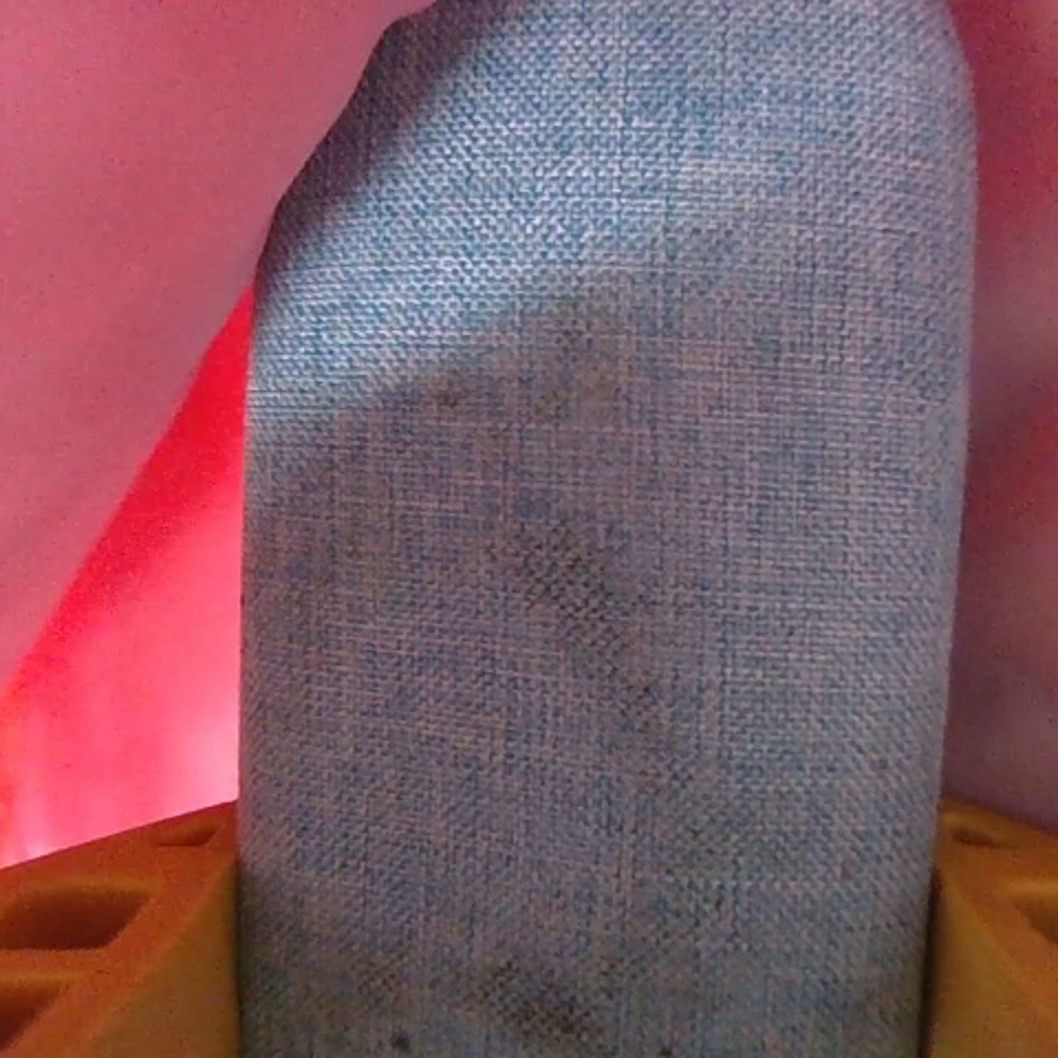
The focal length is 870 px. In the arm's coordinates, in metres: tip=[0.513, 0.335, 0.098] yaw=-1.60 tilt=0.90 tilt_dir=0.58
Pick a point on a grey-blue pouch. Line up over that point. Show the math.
Grey-blue pouch: pixel (600, 488)
Spot straight below the gripper: (578, 836)
Offset right in the picture ≈ 0.019 m
Offset up in the picture ≈ 0.031 m
Picture right, in the arm's axes = (cos(yaw), sin(yaw)) = (cos(-1.60), sin(-1.60)) = (-0.029, -1.000)
Picture up, in the arm's axes = (-sin(yaw), cos(yaw)) = (1.000, -0.029)
Move = offset right × picture right + offset up × picture up = 0.019 × (-0.029, -1.000) + 0.031 × (1.000, -0.029) = (0.030, -0.020) m
Goal = tip + move = (0.513, 0.335) + (0.030, -0.020) = (0.543, 0.315) m
Distance to move = √(0.030² + (-0.020)²) = 0.036 m
Lined up before moving (within 0.02 m)? 0.036 ≥ 0.02, so no
